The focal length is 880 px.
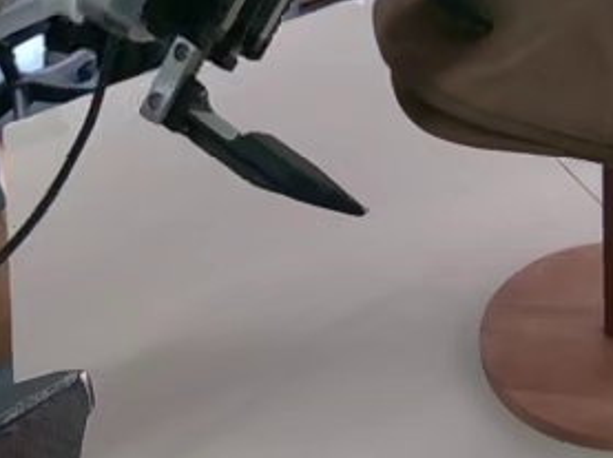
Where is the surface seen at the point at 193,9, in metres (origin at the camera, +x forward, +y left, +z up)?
(0.331, 0.042, 0.080)

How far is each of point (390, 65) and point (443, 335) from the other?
7.90 inches

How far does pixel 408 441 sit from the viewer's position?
0.438 metres

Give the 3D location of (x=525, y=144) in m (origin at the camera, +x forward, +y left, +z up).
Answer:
(0.324, -0.079, 0.030)

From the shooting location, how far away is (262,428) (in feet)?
1.523

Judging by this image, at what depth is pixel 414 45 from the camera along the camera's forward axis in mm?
334

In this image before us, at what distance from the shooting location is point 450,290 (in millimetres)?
517

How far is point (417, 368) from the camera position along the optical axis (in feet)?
1.560

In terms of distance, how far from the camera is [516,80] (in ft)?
1.043

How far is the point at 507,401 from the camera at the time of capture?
0.437m

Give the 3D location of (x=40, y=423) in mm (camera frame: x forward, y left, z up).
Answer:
(85, 27, -19)

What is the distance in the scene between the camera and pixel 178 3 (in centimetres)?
32.9

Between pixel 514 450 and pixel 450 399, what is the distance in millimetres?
46

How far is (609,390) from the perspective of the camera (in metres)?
0.429
